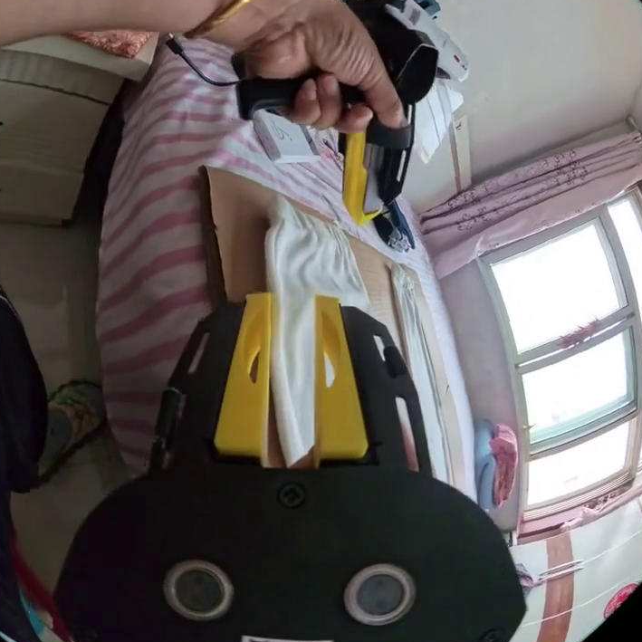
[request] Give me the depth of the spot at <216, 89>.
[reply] 32.2 centimetres
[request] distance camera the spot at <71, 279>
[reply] 63.8 centimetres
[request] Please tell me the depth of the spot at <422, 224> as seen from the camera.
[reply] 263.8 centimetres
